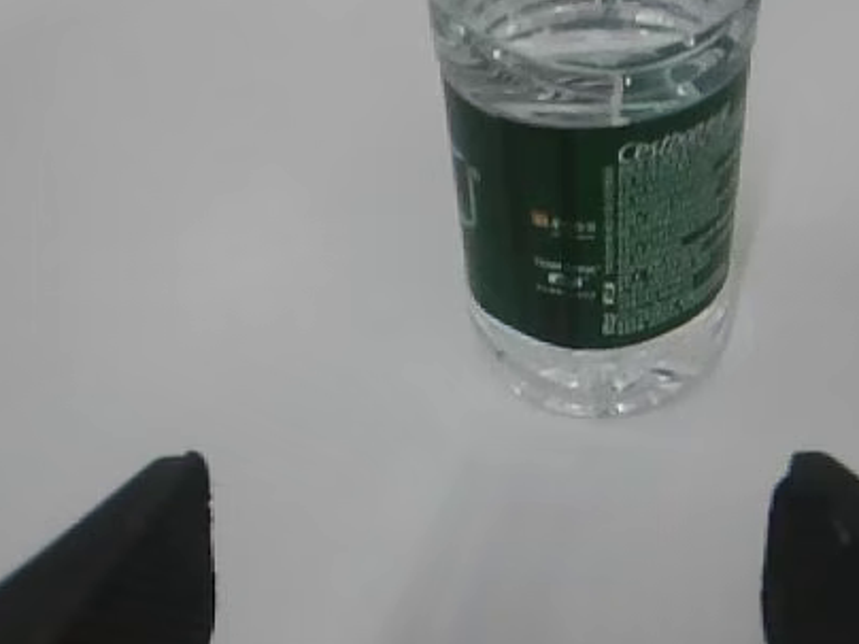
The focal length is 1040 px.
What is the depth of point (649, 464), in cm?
22.0
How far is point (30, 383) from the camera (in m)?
0.252
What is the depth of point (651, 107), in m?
0.174
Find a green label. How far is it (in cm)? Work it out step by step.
Position in the image: (598, 230)
Opposite edges: (462, 220), (731, 206)
Span in the image = √((731 − 462)² + (220 − 206)²) = 269 px
Real span ≈ 5.3 cm
Depth = focal length × real span ÷ span in the image = 1040 × 5.3 ÷ 269 = 20.5 cm
